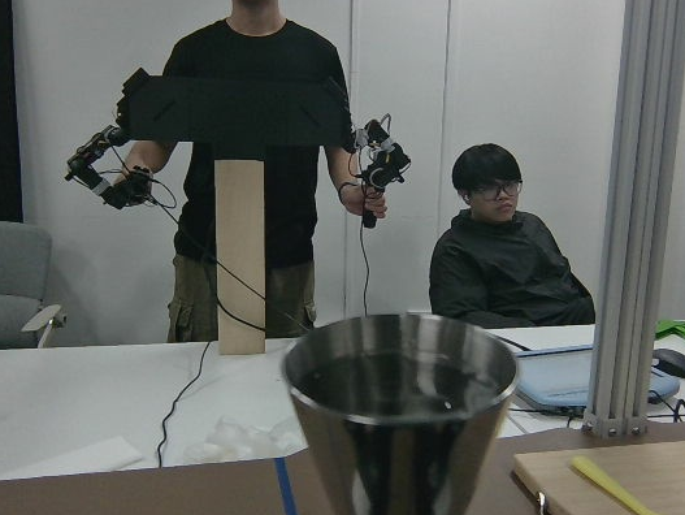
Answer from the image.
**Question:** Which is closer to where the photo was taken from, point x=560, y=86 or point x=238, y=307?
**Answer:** Between point x=560, y=86 and point x=238, y=307, the one more in the foreground is point x=238, y=307.

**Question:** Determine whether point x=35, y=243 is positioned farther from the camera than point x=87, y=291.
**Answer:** Nope.

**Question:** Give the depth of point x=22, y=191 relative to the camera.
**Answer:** The z-distance from the camera to point x=22, y=191 is 7.6 ft.

